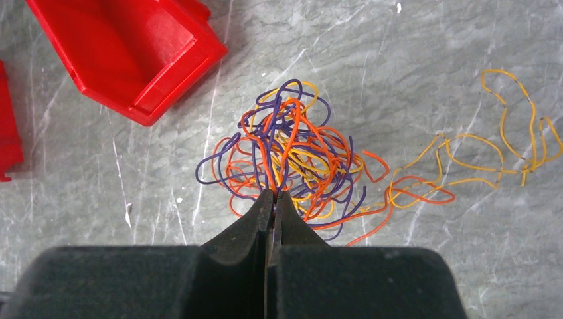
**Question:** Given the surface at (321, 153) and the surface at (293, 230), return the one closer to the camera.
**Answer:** surface at (293, 230)

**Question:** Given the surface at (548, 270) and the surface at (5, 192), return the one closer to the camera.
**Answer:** surface at (548, 270)

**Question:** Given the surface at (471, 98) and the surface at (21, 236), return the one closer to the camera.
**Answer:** surface at (471, 98)

